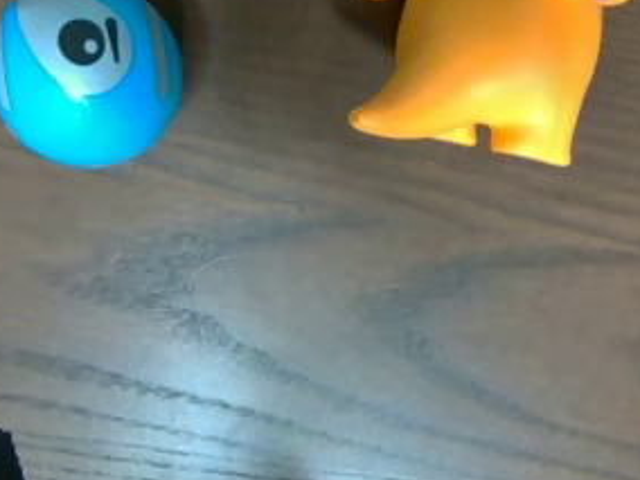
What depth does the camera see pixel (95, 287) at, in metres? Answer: 0.272 m.
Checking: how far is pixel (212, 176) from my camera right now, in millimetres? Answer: 268 mm.
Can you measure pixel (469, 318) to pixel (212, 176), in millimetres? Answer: 110 mm.
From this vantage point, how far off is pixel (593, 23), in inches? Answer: 8.1 in.
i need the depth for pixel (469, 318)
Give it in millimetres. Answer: 278 mm.
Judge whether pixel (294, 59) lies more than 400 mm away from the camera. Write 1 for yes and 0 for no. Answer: 0
